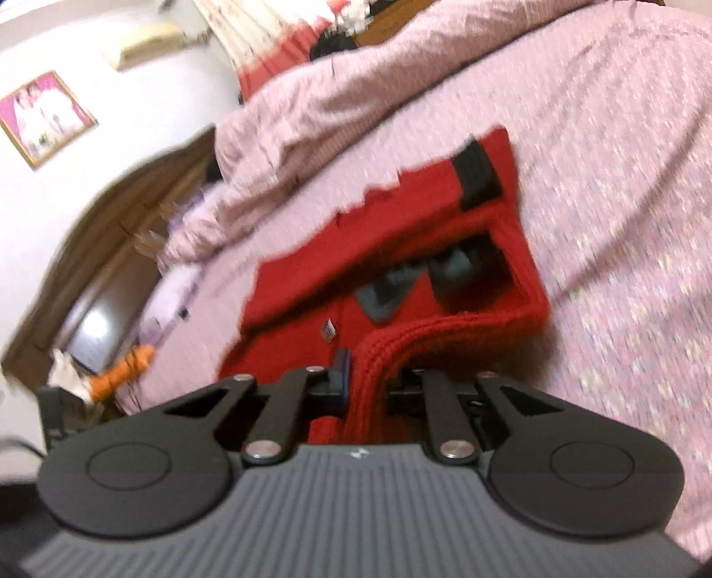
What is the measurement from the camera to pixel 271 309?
15.85 inches

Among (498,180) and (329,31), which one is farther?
(329,31)

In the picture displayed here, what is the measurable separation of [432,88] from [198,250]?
964 mm

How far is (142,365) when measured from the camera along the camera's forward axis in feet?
2.707

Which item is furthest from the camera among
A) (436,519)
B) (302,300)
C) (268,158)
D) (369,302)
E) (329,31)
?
(329,31)

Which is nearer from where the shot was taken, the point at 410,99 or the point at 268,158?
the point at 410,99

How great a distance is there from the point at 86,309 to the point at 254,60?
7.784 ft

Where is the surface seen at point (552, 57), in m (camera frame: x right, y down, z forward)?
(0.327, -0.369, 0.404)

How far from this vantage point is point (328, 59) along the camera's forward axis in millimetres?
1321

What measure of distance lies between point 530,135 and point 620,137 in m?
0.115

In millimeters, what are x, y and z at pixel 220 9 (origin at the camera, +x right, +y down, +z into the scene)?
(-1230, -2327, 2017)

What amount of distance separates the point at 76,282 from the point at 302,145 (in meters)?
1.234

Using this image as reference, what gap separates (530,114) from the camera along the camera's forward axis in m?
0.343

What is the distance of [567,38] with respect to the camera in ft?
1.361

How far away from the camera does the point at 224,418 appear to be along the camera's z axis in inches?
2.56

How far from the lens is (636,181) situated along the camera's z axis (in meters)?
0.184

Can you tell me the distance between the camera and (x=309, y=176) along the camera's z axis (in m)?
0.872

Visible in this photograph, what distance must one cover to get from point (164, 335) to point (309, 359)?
83.7 centimetres

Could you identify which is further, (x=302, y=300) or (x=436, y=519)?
(x=302, y=300)

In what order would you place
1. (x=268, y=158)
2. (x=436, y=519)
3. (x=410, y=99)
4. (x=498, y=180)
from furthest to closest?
1. (x=268, y=158)
2. (x=410, y=99)
3. (x=498, y=180)
4. (x=436, y=519)

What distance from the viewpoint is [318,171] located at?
2.817ft

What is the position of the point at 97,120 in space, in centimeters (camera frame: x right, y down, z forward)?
(-162.5, -94.3, 139.0)

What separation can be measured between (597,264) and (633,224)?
41 millimetres
